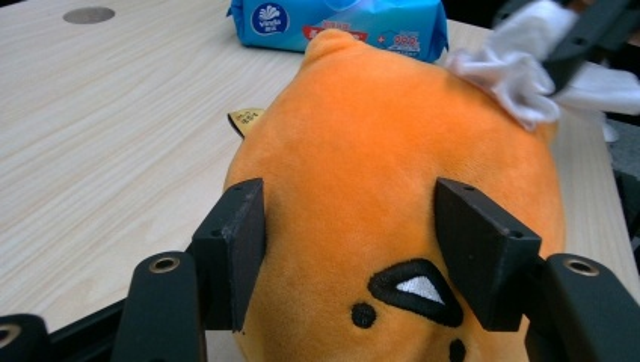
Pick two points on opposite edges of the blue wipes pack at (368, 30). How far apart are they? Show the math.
Real span: about 19.8 cm
Edges: (237, 30), (446, 30)
Span in pixels = 446 - 237 = 209 px
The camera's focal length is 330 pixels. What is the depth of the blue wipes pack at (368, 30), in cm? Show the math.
Distance = focal length * real span / span in pixels = 330 * 19.8 / 209 = 31.3 cm
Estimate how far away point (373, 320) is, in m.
0.08
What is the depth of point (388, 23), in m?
0.30
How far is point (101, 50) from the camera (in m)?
0.30
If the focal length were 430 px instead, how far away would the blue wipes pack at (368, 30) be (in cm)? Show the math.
Distance = focal length * real span / span in pixels = 430 * 19.8 / 209 = 40.7 cm
